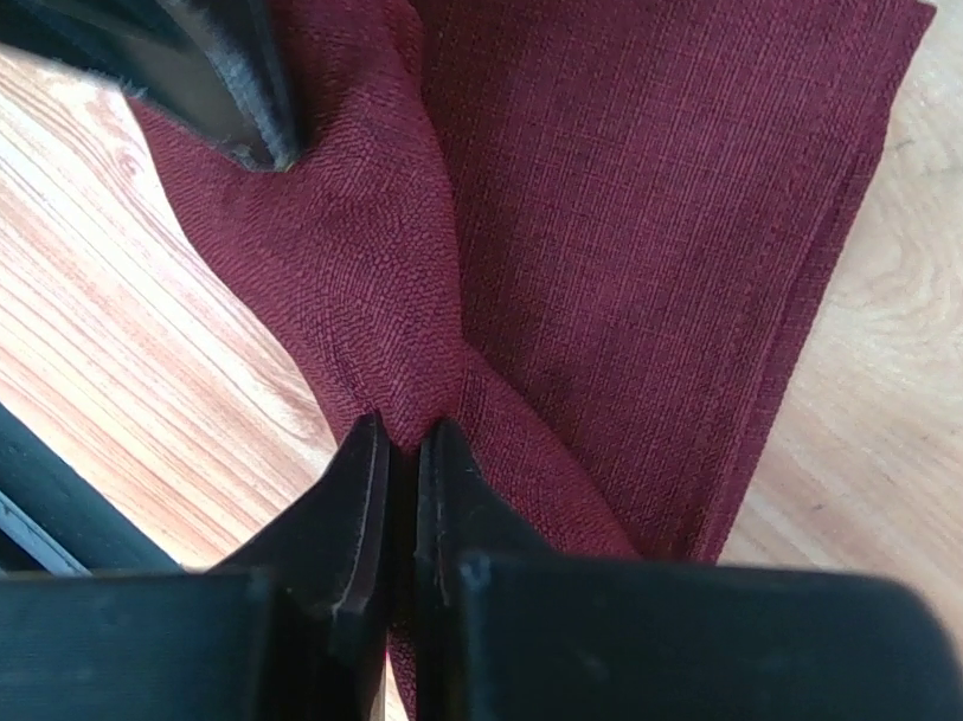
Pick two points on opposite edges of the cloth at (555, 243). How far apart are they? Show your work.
Real size: about 13.0 cm
Edges: (193, 243), (841, 243)
Size in pixels = 841 - 193 = 648 px
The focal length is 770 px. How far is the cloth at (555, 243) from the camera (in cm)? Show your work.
Depth = focal length * real size / size in pixels = 770 * 13.0 / 648 = 15.4 cm
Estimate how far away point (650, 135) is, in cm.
15.4
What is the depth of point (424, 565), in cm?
8.1
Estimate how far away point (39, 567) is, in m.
0.219
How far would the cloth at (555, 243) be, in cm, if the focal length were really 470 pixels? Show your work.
Depth = focal length * real size / size in pixels = 470 * 13.0 / 648 = 9.4 cm
